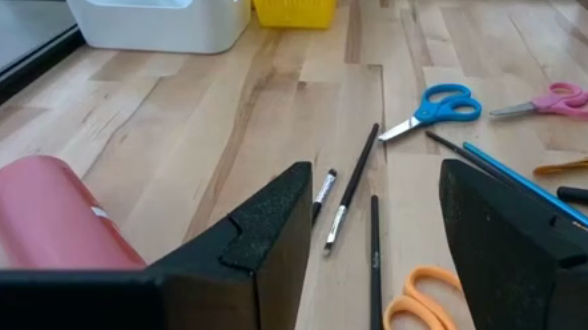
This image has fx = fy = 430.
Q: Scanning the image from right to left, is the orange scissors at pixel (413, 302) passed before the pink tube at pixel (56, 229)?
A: yes
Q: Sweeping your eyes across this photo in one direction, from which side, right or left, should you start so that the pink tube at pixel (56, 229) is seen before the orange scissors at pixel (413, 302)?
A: left
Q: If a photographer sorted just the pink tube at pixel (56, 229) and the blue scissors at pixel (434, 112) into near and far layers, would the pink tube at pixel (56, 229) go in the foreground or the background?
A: the foreground
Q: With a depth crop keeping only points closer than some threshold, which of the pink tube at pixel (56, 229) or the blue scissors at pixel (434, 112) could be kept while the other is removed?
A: the pink tube
